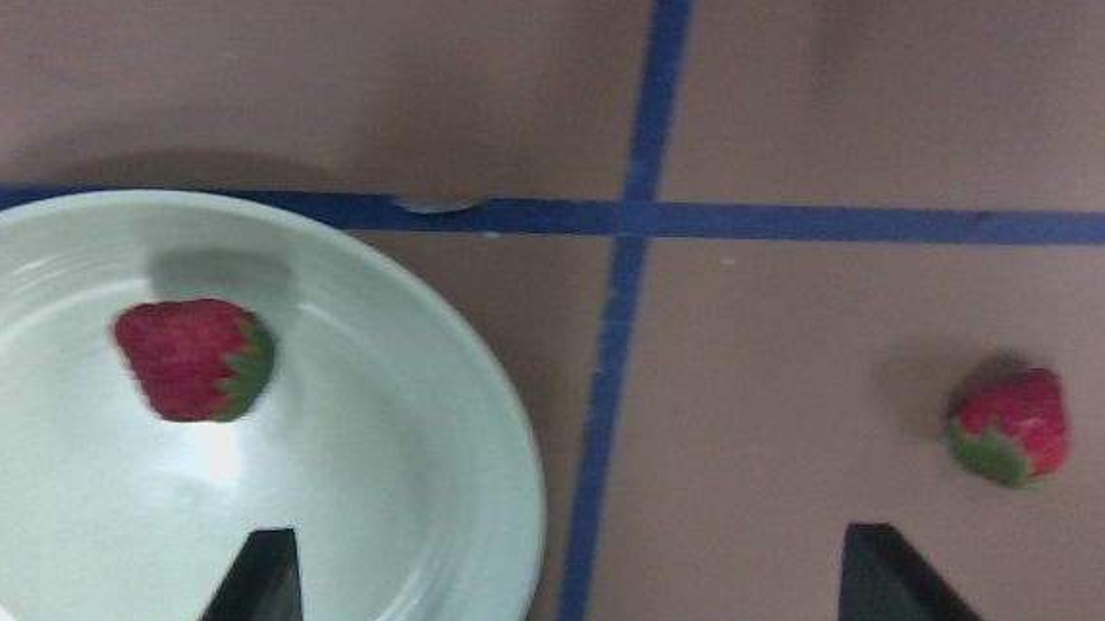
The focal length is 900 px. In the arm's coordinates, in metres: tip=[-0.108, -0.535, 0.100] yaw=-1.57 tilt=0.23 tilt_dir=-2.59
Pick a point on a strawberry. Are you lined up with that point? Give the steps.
Strawberry: at (199, 353)
Where the gripper would land: (508, 331)
Error right in the picture: about -0.077 m
Error up in the picture: about 0.011 m (measured parallel to the ground, though from here the point appears below the landing spot)
Picture right, in the arm's axes = (cos(yaw), sin(yaw)) = (cos(-1.57), sin(-1.57)) = (0.001, -1.000)
Picture up, in the arm's axes = (-sin(yaw), cos(yaw)) = (1.000, 0.001)
Move = error right * picture right + error up * picture up = -0.077 * (0.001, -1.000) + 0.011 * (1.000, 0.001) = (0.011, 0.077) m
New position = tip + move = (-0.108, -0.535) + (0.011, 0.077) = (-0.097, -0.458) m
Length of the move = sqrt(0.011^2 + 0.077^2) = 0.078 m
Lined up (within 0.02 m)? 0.078 >= 0.02, so no
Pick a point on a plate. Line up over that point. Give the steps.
Plate: at (56, 525)
Where the gripper would land: (508, 331)
Error right in the picture: about -0.129 m
Error up in the picture: about -0.048 m
Picture right, in the arm's axes = (cos(yaw), sin(yaw)) = (cos(-1.57), sin(-1.57)) = (0.001, -1.000)
Picture up, in the arm's axes = (-sin(yaw), cos(yaw)) = (1.000, 0.001)
Move = error right * picture right + error up * picture up = -0.129 * (0.001, -1.000) + (-0.048) * (1.000, 0.001) = (-0.048, 0.129) m
New position = tip + move = (-0.108, -0.535) + (-0.048, 0.129) = (-0.156, -0.406) m
Length of the move = sqrt((-0.048)^2 + 0.129^2) = 0.138 m
Lined up before moving (within 0.02 m)? 0.138 >= 0.02, so no
